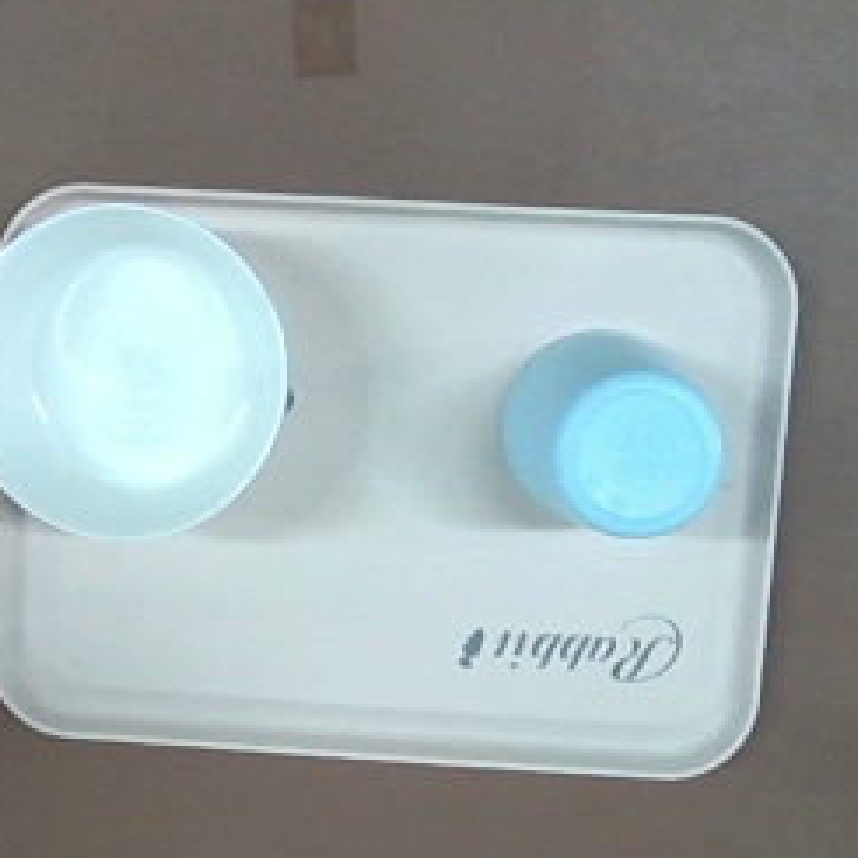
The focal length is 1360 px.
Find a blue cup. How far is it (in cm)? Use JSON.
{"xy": [611, 439], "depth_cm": 43.3}
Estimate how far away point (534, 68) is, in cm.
51.7
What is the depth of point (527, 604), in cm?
54.0
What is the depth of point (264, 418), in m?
0.49
